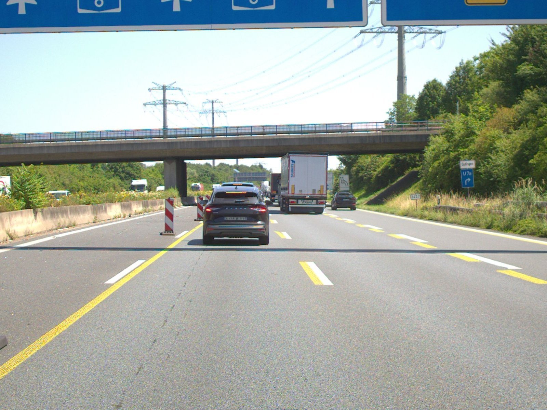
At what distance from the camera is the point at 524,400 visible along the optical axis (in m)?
8.61

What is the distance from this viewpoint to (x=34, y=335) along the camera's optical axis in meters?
12.2

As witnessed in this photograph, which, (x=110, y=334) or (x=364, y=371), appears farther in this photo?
(x=110, y=334)

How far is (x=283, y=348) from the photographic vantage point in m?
11.2

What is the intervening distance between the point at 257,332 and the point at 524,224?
33150mm

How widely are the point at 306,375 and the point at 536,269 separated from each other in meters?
14.3

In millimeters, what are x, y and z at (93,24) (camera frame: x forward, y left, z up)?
(28409, 4382, 4367)

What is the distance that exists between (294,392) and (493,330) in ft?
15.2

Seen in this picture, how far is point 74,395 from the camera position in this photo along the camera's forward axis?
8805 millimetres

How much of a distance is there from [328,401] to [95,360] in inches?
112

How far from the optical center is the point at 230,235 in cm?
3111

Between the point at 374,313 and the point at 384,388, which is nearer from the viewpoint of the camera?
the point at 384,388

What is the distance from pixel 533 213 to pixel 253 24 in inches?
758

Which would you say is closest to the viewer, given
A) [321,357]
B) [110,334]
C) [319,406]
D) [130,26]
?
[319,406]

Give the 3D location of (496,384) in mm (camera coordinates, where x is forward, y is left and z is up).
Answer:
(9344, -1774, -1418)

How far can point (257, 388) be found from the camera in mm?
8979

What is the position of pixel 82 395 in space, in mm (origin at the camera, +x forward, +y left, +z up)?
(8741, 1431, -1413)

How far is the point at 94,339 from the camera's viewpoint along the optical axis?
11.9m

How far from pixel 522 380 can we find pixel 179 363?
2.92m

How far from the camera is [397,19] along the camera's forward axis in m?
28.6

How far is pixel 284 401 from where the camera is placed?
8.38 metres

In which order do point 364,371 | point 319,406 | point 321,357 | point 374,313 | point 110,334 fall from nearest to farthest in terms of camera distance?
point 319,406 → point 364,371 → point 321,357 → point 110,334 → point 374,313

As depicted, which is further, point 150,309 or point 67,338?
point 150,309
